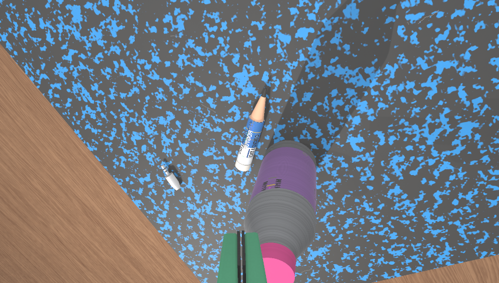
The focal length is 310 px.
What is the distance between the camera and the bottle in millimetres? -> 220 mm.
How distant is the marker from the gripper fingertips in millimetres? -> About 169 mm from the marker.
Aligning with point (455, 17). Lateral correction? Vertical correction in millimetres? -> Correction is 169 mm to the right and 93 mm up.
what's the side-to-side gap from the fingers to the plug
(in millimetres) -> Maybe 78 mm to the left.
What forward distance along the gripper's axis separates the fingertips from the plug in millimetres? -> 202 mm along the approach axis.
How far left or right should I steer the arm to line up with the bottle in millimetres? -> Maybe 32 mm to the right.
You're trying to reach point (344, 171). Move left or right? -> That's right.
